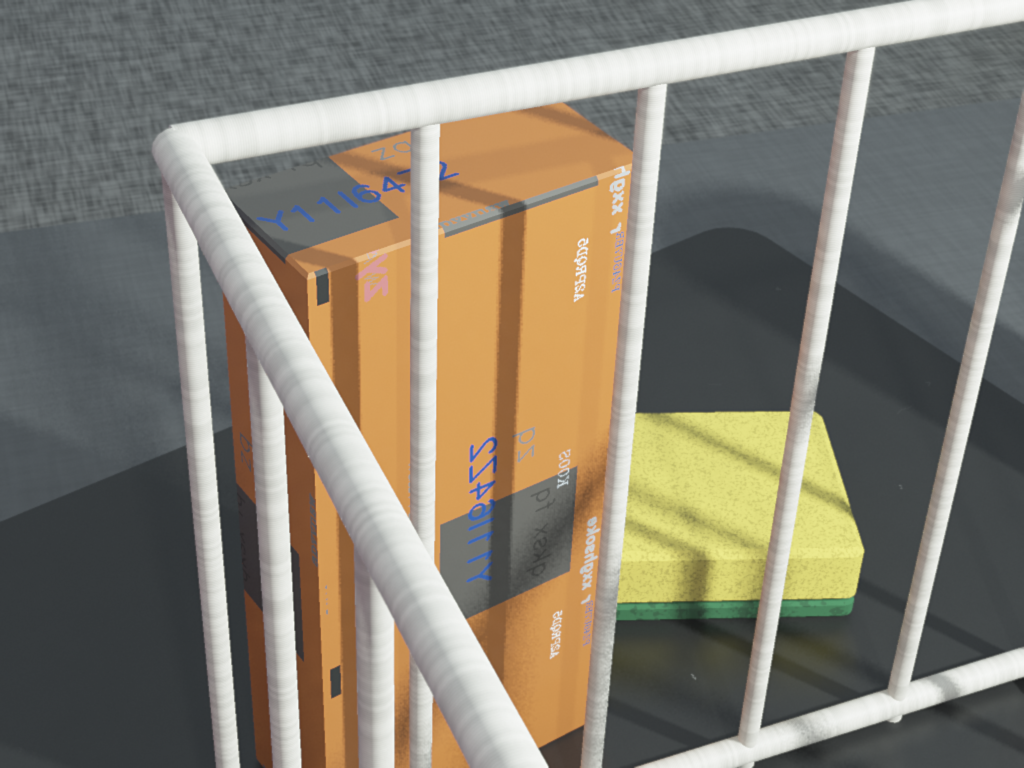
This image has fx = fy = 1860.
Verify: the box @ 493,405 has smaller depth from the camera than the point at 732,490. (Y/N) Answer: Y
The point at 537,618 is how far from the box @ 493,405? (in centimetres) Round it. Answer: In the real scene, the box @ 493,405 and the point at 537,618 are separated by 7 cm, point to point.
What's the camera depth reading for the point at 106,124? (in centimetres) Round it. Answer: The camera is separated from the point at 106,124 by 219 cm.
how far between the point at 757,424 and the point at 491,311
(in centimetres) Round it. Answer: distance from the point at 757,424 to the point at 491,311 is roughly 19 cm
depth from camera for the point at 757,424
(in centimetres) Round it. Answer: The depth of the point at 757,424 is 56 cm.
